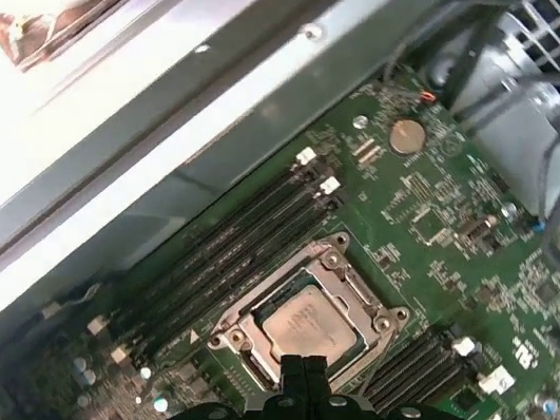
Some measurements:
Q1. Tell me the distance between the camera and the point at column 129, row 305. I need it in cm. No need to be exact. Write numbers in words.
A1. twenty-four centimetres

Q2. How far away does the point at column 90, row 401 sit from the point where this was shot in cm? No need to be exact. Write numbers in words.
A2. twenty-four centimetres

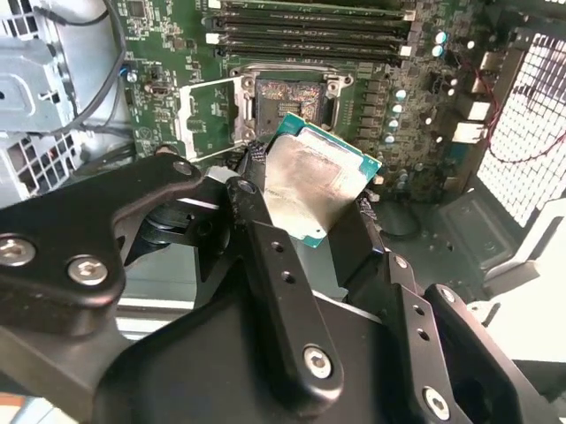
Q3. Tell me the distance between the camera and the point at column 232, row 185. I need it in cm. No need to be exact. Write numbers in words.
A3. eleven centimetres

Q4. How far away does the point at column 316, row 111 sit from the point where this was shot in cm? No need to be exact. Write numbers in words.
A4. thirty centimetres

